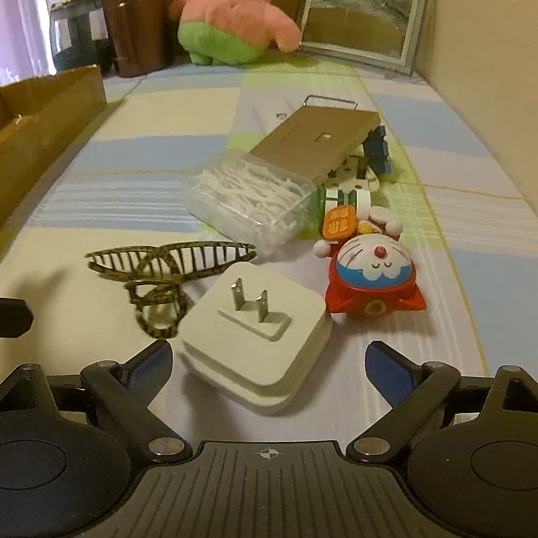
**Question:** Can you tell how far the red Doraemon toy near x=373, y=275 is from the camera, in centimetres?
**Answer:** 16.1

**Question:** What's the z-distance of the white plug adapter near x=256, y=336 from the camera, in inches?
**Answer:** 6.1

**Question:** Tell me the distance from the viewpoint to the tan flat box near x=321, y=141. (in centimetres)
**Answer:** 25.4

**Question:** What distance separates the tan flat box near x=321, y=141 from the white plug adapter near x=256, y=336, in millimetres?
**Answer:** 166

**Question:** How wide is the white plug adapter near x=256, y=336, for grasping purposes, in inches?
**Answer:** 2.5

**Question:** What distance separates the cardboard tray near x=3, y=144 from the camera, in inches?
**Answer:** 9.5

